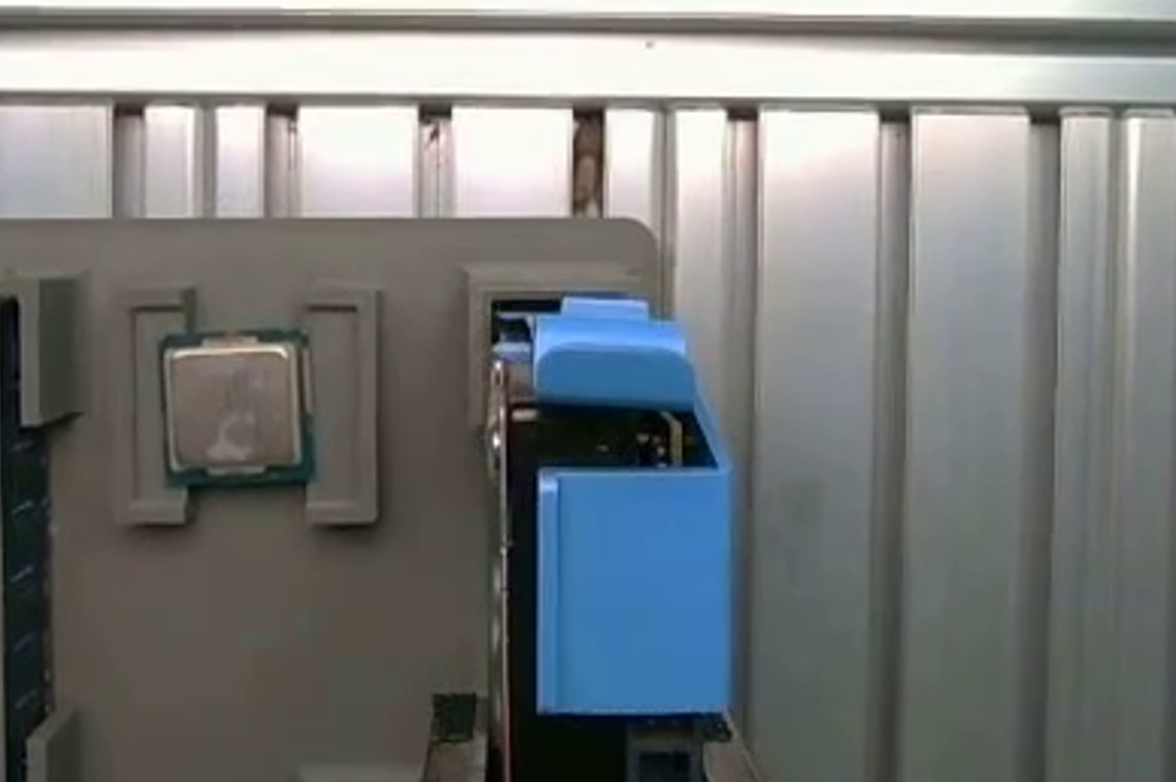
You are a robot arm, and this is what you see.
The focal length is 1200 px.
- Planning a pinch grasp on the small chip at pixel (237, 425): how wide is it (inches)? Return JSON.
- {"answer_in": 1.3}
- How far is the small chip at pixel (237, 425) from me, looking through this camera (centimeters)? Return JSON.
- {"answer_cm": 29.3}
